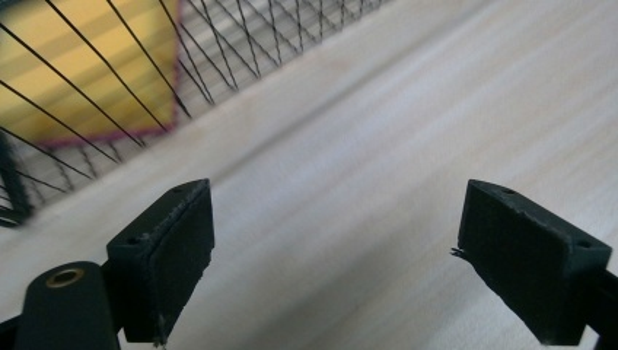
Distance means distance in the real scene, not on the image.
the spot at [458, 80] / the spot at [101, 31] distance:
20.3 centimeters.
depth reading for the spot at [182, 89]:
16.7 centimeters.
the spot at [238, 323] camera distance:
12.6 centimeters.
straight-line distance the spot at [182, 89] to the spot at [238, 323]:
11.8 centimeters.
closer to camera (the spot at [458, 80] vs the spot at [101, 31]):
The spot at [458, 80].
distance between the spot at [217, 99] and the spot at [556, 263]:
15.0 centimeters.
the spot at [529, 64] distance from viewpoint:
16.0 centimeters.
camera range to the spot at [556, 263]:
6.4 centimeters.
